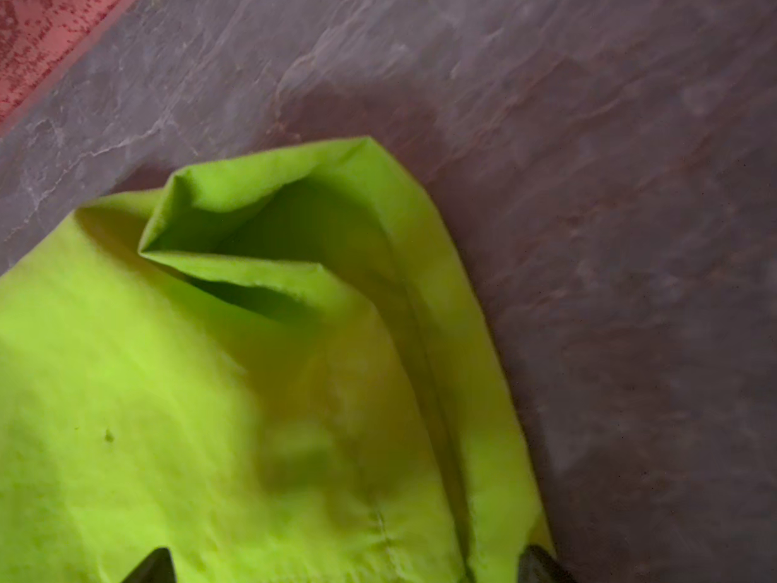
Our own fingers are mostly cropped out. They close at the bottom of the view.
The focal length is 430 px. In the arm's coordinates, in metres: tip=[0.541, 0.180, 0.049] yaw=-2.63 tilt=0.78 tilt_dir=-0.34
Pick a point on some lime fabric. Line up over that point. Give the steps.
Lime fabric: at (223, 384)
Where the gripper would land: (365, 555)
Gap right in the picture ≈ -0.039 m
Gap up in the picture ≈ 0.039 m
Picture right, in the arm's axes = (cos(yaw), sin(yaw)) = (cos(-2.63), sin(-2.63)) = (-0.872, -0.490)
Picture up, in the arm's axes = (-sin(yaw), cos(yaw)) = (0.490, -0.872)
Move = gap right · picture right + gap up · picture up = -0.039 · (-0.872, -0.490) + 0.039 · (0.490, -0.872) = (0.053, -0.015) m
Target = tip + move = (0.541, 0.180) + (0.053, -0.015) = (0.594, 0.165) m
Length of the move = √(0.053² + (-0.015)²) = 0.055 m
Lined up already (within 0.02 m)? 0.055 ≥ 0.02, so no
